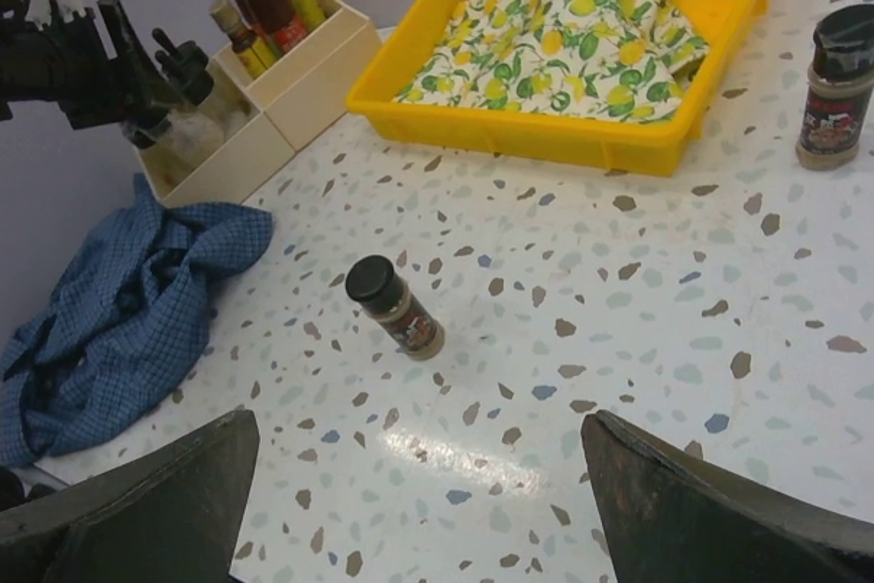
The bottle at 839,73 lies to the gripper's right.
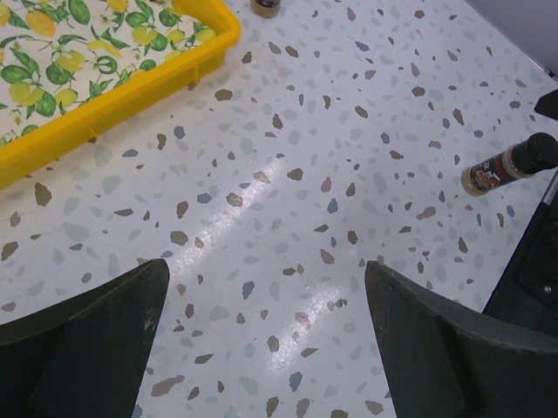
The bottle at 534,156 lies to the gripper's right.
